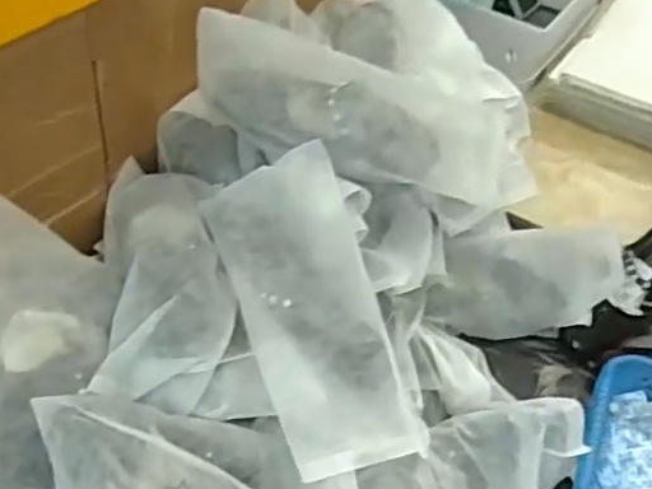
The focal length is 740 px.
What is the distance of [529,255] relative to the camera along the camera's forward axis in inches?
37.31

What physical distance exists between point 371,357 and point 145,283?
0.702 feet

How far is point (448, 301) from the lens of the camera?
0.885m

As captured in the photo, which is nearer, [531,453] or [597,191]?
[531,453]

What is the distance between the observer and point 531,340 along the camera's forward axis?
93.7cm

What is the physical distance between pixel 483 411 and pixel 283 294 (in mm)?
246

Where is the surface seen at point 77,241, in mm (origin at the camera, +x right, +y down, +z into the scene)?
(-250, -3, 724)

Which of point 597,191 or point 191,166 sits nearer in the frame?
point 191,166

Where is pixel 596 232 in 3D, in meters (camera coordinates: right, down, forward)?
(0.322, -0.012, 0.932)

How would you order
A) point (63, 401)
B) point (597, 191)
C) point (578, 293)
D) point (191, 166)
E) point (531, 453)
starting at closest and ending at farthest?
point (63, 401), point (531, 453), point (191, 166), point (578, 293), point (597, 191)

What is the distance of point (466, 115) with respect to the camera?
0.819 m

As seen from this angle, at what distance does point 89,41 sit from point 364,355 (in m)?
0.365

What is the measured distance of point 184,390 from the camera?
2.108 feet

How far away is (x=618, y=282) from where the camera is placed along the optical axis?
0.923m

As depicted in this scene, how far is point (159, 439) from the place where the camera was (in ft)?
1.943

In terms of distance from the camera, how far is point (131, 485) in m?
0.559

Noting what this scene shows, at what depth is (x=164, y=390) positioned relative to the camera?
0.637 m

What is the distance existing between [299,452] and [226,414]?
0.243 ft

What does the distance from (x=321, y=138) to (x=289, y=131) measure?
0.106ft

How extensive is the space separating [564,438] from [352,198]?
0.306m

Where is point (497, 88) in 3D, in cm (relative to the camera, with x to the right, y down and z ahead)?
(20.6, -18.9, 95.1)

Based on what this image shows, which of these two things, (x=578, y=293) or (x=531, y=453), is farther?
(x=578, y=293)

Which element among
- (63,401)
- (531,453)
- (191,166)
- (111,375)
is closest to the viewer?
(63,401)
